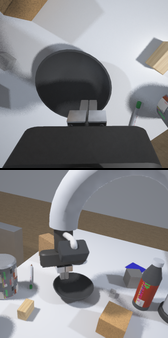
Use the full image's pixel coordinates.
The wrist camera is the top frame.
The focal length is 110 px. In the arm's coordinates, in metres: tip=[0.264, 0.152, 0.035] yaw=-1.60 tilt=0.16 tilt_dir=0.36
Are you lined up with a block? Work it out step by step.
Block: pixel (165, 56)
Where the gripper would land: (91, 90)
Offset right in the image ≈ 0.109 m
Offset up in the image ≈ 0.073 m
Image right, in the arm's axes = (cos(yaw), sin(yaw)) = (cos(-1.60), sin(-1.60)) = (-0.029, -1.000)
Image up, in the arm's axes = (-sin(yaw), cos(yaw)) = (1.000, -0.029)
Move = offset right × image right + offset up × image up = 0.109 × (-0.029, -1.000) + 0.073 × (1.000, -0.029) = (0.070, -0.111) m
New position = tip + move = (0.264, 0.152) + (0.070, -0.111) = (0.334, 0.041) m
Distance to move = √(0.070² + (-0.111)²) = 0.131 m
Lined up (within 0.02 m)? 0.131 ≥ 0.02, so no
